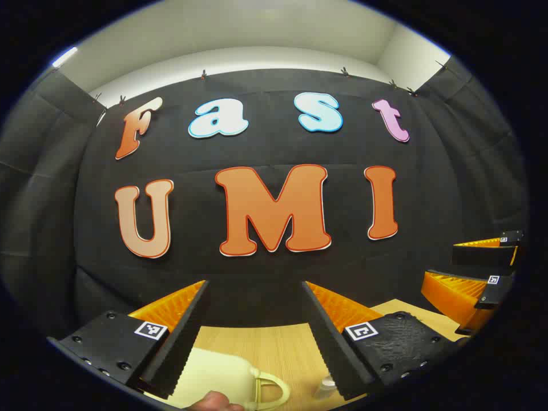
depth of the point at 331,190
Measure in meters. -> The point at 331,190 sits about 0.413 m away.
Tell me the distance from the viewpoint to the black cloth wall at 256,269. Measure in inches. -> Approximately 15.4 in.
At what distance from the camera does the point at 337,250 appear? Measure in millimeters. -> Close to 405 mm.
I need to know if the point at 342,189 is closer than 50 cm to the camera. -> Yep.
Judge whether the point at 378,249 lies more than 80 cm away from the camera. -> Nope.
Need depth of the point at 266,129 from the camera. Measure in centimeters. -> That's 42.7 cm.
